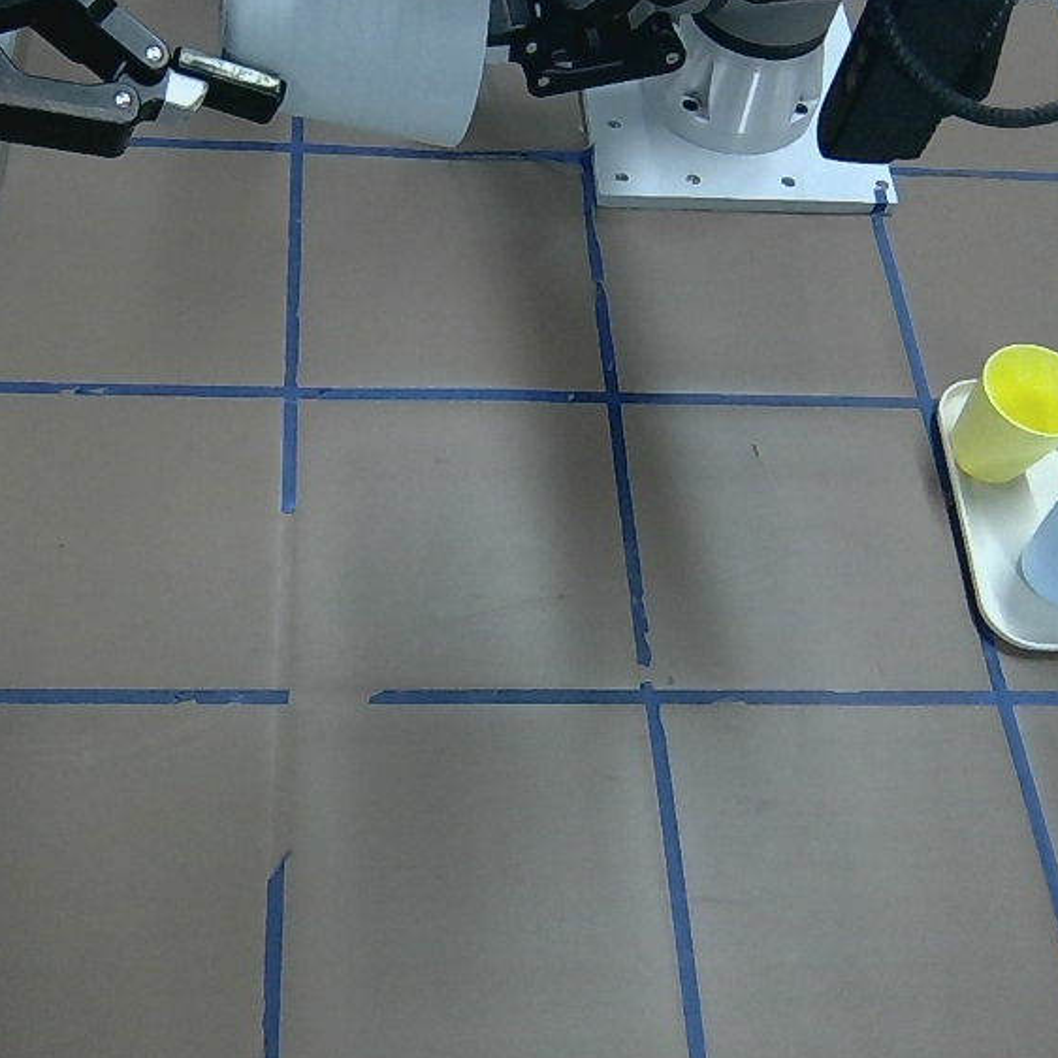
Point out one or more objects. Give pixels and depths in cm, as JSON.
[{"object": "yellow plastic cup", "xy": [1025, 403], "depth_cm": 94.5}]
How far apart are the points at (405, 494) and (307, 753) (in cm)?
20.6
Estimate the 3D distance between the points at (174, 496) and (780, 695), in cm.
43.3
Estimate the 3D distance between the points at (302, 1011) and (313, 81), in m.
0.54
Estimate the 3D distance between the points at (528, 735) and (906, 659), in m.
0.26
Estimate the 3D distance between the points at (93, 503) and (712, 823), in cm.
46.6
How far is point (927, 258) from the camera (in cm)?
106.2
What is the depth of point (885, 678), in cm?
87.6
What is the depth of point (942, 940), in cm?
79.5
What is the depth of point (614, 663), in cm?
87.4
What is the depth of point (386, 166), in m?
1.09
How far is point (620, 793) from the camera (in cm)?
82.9
